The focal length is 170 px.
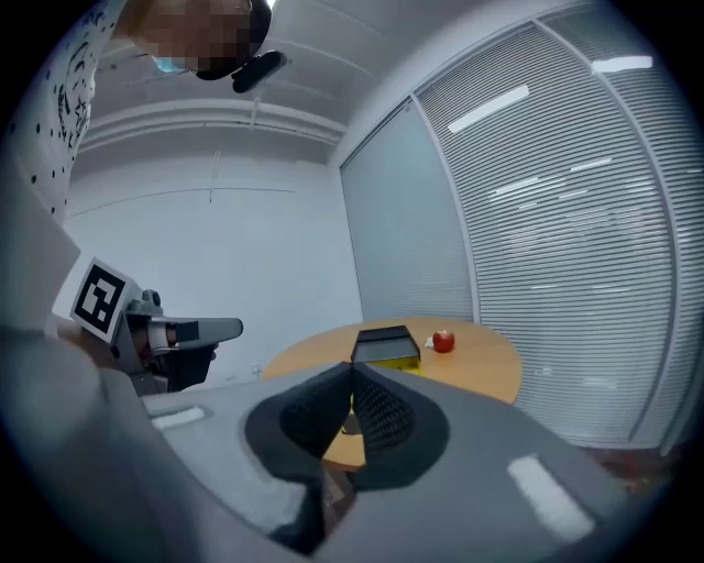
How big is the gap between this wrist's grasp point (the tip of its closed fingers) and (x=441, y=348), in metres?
0.578

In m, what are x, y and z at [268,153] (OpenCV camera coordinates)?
(-1.042, -1.577, 1.642)

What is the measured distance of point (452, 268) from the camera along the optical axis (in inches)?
37.02

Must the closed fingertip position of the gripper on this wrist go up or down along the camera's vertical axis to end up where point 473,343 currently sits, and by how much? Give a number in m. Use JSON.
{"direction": "down", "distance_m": 0.197}

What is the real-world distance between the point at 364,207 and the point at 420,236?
716mm

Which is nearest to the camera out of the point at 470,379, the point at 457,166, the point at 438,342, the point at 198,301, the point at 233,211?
the point at 470,379

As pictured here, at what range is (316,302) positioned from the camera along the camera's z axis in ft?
5.772

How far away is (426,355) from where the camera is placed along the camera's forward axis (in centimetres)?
55.7

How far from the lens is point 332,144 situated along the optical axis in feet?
5.966

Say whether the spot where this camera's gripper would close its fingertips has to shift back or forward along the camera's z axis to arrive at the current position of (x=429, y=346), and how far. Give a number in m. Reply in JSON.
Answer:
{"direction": "forward", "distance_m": 0.508}

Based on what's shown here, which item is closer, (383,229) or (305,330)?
(383,229)

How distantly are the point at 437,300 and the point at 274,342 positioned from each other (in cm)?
148.1

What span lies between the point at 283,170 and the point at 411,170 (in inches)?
60.32

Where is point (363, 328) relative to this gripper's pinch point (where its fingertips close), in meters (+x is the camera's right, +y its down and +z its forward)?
(0.076, 0.257, 0.934)

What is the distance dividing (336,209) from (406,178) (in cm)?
104.8

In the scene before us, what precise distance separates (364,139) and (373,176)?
1.513ft

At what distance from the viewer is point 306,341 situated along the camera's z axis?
3.063ft

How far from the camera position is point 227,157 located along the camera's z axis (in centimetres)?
137.7

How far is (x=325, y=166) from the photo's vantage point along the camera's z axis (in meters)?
2.046

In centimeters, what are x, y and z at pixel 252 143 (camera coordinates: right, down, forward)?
(-125.3, -170.8, 153.8)

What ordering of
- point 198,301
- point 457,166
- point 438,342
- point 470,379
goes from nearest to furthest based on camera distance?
point 470,379, point 438,342, point 457,166, point 198,301

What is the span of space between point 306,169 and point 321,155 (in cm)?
41.6

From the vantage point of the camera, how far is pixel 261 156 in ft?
5.225

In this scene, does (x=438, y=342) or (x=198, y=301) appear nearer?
(x=438, y=342)

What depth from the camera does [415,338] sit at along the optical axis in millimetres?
735

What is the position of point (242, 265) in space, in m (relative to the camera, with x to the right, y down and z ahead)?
(-1.054, -0.138, 1.418)

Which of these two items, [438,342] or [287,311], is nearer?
[438,342]
